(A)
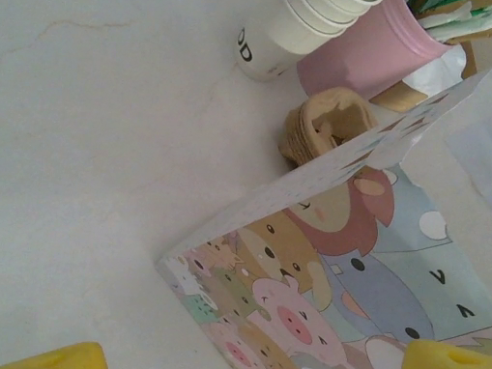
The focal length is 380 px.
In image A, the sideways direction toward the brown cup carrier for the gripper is right.
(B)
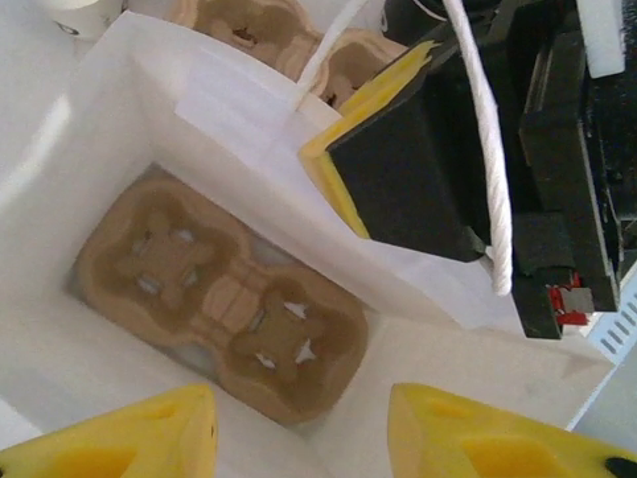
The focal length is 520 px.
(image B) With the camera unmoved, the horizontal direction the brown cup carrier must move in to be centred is right.
